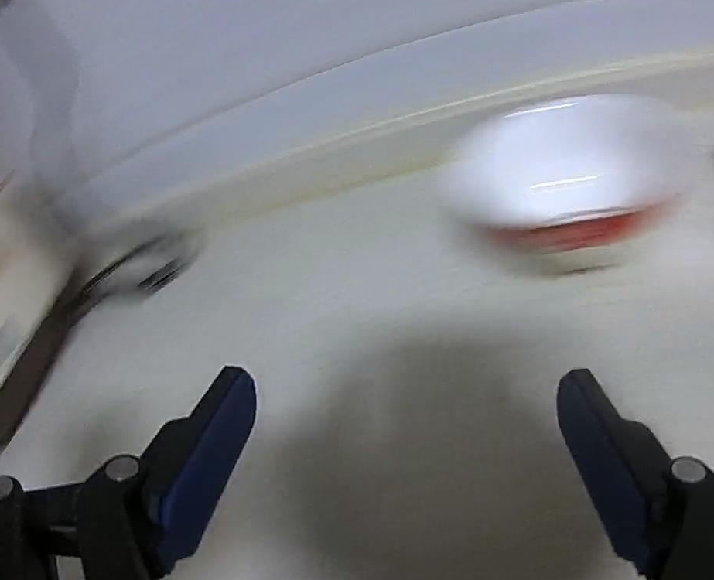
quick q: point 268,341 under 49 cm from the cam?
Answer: Yes
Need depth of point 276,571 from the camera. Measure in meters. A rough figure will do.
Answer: Roughly 0.19 m
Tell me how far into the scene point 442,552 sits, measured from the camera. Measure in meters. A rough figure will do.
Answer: Roughly 0.17 m
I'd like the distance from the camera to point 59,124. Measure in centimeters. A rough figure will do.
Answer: Roughly 44 cm
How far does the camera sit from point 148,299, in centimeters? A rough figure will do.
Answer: Roughly 41 cm
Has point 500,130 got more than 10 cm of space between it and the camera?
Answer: Yes
